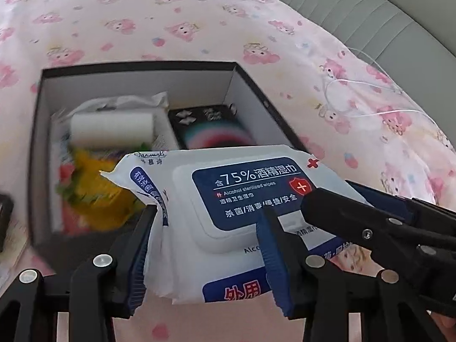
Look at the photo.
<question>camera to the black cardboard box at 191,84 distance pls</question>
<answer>39.6 cm</answer>
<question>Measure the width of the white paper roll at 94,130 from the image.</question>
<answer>4.4 cm</answer>
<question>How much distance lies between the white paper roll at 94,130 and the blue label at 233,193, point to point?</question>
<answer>21.6 cm</answer>
